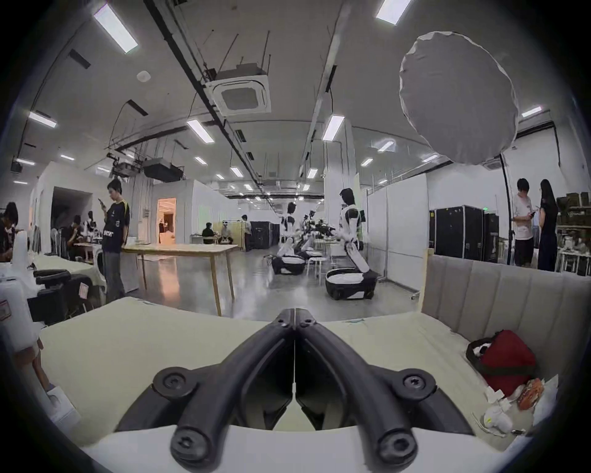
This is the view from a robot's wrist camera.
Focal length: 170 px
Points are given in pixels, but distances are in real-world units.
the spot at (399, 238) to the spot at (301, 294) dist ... 1.86 m.
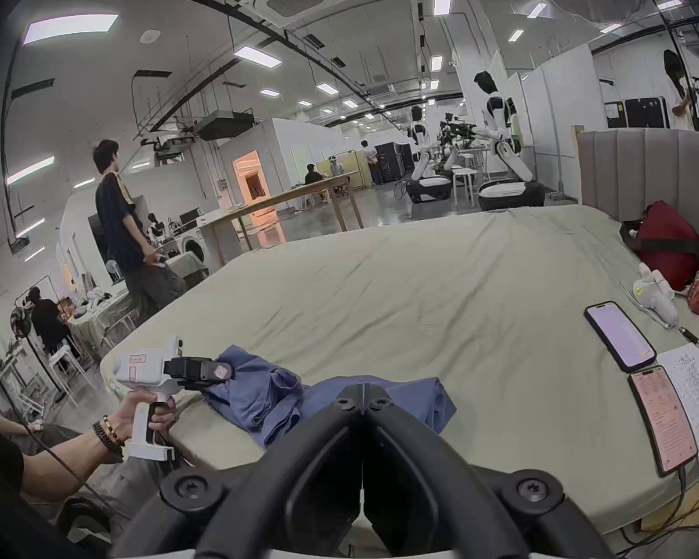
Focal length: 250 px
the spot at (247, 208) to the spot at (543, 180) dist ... 3.96 m.
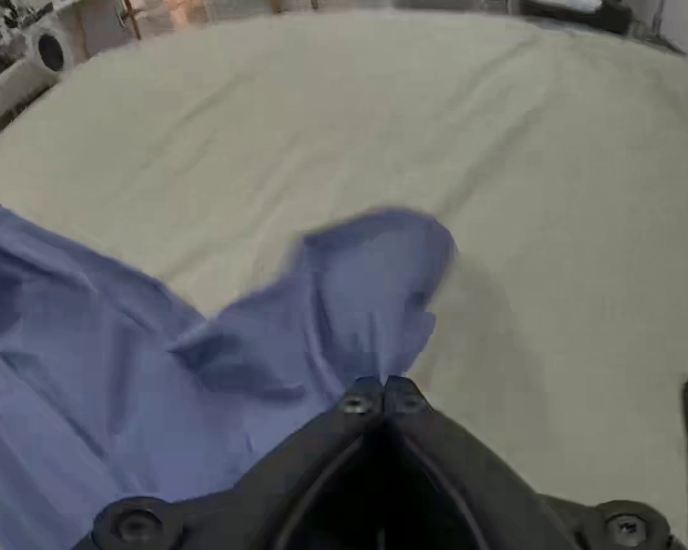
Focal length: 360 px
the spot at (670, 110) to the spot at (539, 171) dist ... 0.32 m.
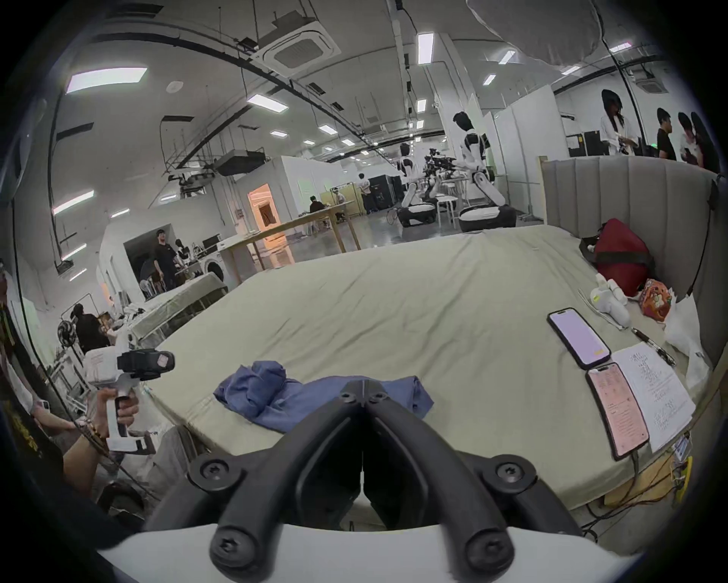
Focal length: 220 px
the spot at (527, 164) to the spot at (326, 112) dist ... 5.46 m.
